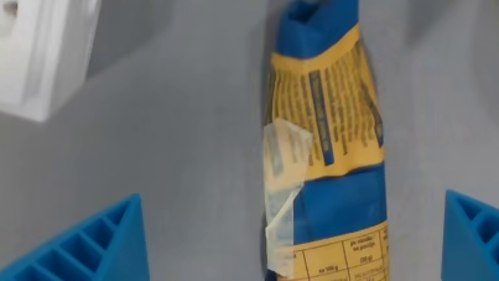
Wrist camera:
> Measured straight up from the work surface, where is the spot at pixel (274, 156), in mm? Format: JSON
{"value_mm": 24}
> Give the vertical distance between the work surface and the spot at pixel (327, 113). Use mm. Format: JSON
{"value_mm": 29}
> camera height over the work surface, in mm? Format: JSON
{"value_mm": 246}
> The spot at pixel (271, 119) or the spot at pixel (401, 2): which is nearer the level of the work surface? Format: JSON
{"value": "spot at pixel (401, 2)"}
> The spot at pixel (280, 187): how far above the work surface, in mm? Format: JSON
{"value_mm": 24}
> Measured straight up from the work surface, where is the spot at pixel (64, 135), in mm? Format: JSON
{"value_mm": 0}
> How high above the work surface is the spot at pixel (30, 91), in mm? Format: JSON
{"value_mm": 45}
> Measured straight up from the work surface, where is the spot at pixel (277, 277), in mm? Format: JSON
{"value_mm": 23}
